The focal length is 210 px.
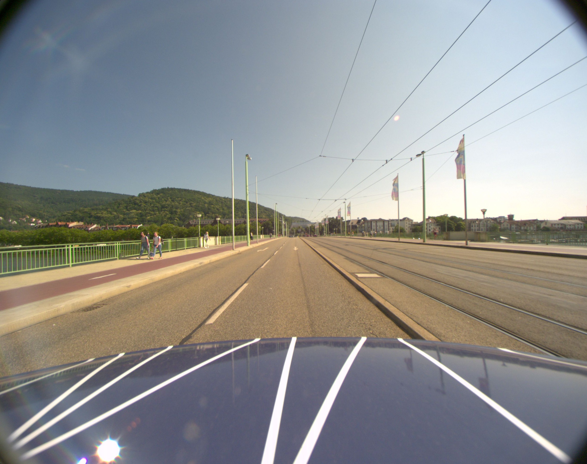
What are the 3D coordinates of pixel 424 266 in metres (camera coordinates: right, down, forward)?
(5.68, 1.38, 9.00)

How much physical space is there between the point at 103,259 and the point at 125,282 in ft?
19.2

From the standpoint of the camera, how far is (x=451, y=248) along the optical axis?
19.0 metres

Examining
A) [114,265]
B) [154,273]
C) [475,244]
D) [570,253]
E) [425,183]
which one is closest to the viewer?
[154,273]

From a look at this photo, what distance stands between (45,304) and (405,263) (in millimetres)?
12269

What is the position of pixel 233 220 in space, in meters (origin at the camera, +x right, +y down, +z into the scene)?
(-5.43, -1.21, 18.42)

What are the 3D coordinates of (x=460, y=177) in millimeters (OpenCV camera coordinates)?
(14430, -4883, 17899)

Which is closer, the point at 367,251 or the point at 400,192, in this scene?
the point at 367,251

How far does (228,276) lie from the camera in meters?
8.47

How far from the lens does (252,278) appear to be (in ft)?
25.7

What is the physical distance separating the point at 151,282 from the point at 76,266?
19.1 ft

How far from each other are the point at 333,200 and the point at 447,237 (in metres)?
16.1

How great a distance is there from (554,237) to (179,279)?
2574 centimetres

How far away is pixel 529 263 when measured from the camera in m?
9.86

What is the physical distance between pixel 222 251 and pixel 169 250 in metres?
4.04

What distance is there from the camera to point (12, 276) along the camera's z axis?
7.39 meters

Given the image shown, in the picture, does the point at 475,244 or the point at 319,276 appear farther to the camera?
the point at 475,244

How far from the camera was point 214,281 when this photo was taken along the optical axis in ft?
25.1

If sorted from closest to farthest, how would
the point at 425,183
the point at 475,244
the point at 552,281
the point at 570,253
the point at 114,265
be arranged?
the point at 552,281
the point at 114,265
the point at 570,253
the point at 475,244
the point at 425,183

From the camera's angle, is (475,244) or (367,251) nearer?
(367,251)

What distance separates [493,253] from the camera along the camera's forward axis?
14.1 metres

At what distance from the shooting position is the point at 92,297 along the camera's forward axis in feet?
17.6

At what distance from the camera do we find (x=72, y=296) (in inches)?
213
